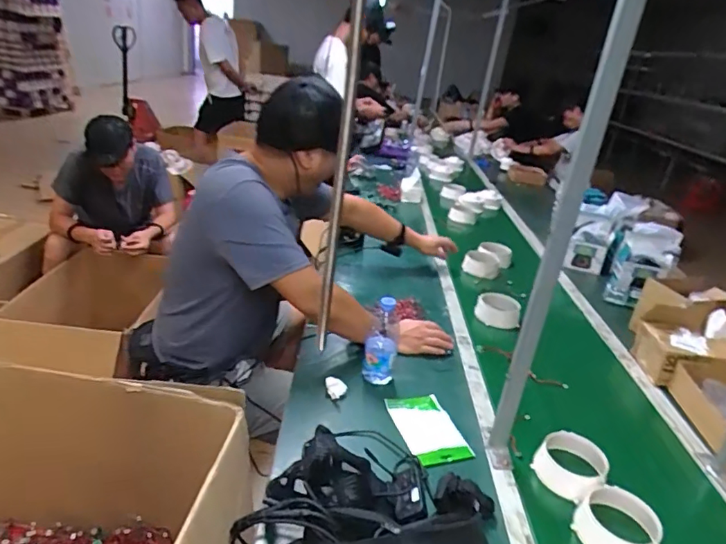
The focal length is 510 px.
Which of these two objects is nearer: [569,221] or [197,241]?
[569,221]

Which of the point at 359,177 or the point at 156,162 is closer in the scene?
the point at 156,162

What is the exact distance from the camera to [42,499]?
0.894 meters

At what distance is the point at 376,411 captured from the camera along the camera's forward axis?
102.5cm

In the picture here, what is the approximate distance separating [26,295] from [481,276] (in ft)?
5.143

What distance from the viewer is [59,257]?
189.4cm

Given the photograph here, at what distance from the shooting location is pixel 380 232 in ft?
5.115

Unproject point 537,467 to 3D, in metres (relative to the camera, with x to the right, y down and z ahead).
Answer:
(0.323, 0.362, 0.940)

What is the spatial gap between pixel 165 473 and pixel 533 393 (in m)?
0.773

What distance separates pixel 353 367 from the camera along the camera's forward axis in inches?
47.50

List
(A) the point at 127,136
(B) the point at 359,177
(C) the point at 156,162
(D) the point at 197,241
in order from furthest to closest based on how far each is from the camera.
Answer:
1. (B) the point at 359,177
2. (C) the point at 156,162
3. (A) the point at 127,136
4. (D) the point at 197,241

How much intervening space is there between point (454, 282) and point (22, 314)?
1463 mm

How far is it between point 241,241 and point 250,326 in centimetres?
24.4

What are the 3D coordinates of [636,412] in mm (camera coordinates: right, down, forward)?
(615, 316, 1146)

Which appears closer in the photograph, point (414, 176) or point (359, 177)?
point (414, 176)

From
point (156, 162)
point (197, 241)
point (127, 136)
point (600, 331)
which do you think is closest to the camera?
point (197, 241)

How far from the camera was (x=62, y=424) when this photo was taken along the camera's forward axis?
0.840 metres

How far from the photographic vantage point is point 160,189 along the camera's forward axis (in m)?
2.212

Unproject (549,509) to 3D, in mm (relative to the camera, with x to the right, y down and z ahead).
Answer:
(333, 424, 906)

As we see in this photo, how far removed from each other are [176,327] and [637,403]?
42.93 inches

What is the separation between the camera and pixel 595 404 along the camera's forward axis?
114.4 cm

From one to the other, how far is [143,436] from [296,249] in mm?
451

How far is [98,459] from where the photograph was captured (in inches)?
33.81
